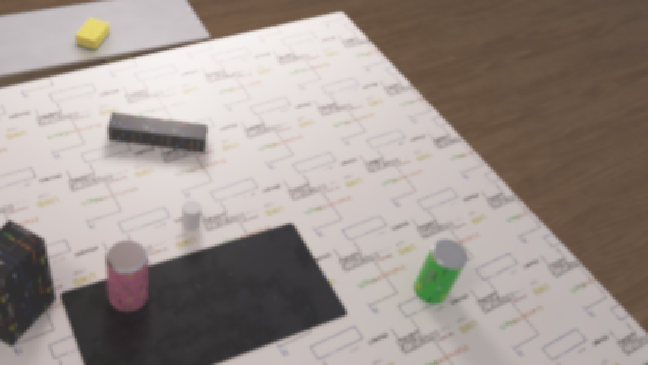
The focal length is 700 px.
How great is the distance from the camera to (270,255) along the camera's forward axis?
4.329 ft

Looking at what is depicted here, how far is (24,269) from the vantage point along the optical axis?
3.408ft

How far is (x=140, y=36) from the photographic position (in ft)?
6.676

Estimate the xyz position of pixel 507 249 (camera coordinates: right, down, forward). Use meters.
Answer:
(0.371, 0.137, 1.439)

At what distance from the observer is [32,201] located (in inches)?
51.37

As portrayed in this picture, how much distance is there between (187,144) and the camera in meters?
1.448

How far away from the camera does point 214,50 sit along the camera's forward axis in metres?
1.699

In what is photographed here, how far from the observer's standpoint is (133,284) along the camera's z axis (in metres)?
1.127

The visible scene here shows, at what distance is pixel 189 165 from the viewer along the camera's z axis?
1.437 m

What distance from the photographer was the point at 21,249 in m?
1.033
